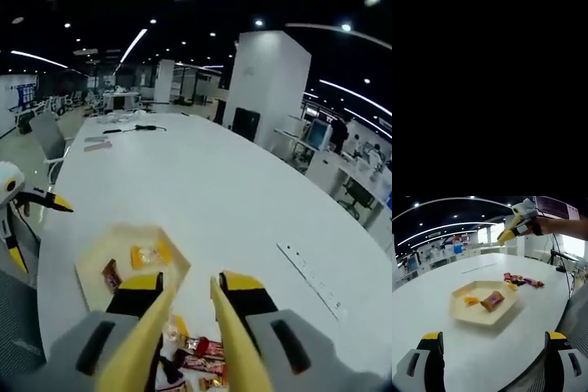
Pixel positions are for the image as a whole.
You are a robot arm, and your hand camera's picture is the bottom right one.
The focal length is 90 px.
> How far does the camera sit from the spot at pixel [498, 250]? A rough figure will do.
The camera is 2978 mm from the spot at pixel [498, 250].
> Distance of the large white oval table at [421, 306] from camera < 100 mm? Answer yes or no.
No
> distance camera the container at [482, 314]
A rough figure will do.
About 233 mm.
> For my depth test, please say which of the spot at pixel [558, 268] and the spot at pixel [439, 234] is the farther object.
I think the spot at pixel [439, 234].
> Is the spot at pixel [472, 224] at less than 10000 mm from the camera? Answer yes or no.
Yes
> Is the separation between the spot at pixel [476, 233] and the camera under 2000 mm? Answer yes or no.
No
> depth check: the spot at pixel [520, 339] beyond the spot at pixel [564, 276]? Answer yes or no.
No
